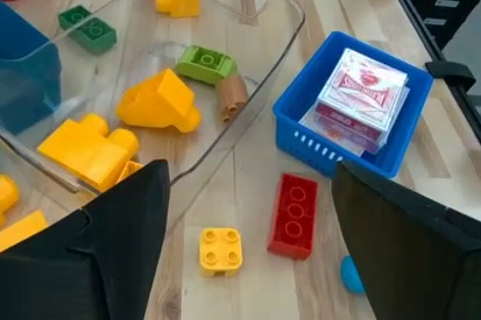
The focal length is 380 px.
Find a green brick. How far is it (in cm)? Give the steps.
Position in the image: (207, 65)
Edge pixels: (181, 57), (231, 73)
Apparent size = sqrt((231 - 181)^2 + (73 - 57)^2) = 52 px
Real size ≈ 5.7 cm
Distance from the camera = focal length * real size / apparent size = 380 * 5.7 / 52 = 41.7 cm
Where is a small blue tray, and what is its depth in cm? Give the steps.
Position in the image: (303, 143)
Edge pixels: (291, 85), (410, 138)
Apparent size = sqrt((410 - 291)^2 + (138 - 85)^2) = 130 px
Real size ≈ 11.3 cm
Distance from the camera = focal length * real size / apparent size = 380 * 11.3 / 130 = 33.0 cm
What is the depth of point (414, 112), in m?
0.349
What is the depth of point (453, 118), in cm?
42.9
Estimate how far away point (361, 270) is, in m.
0.089
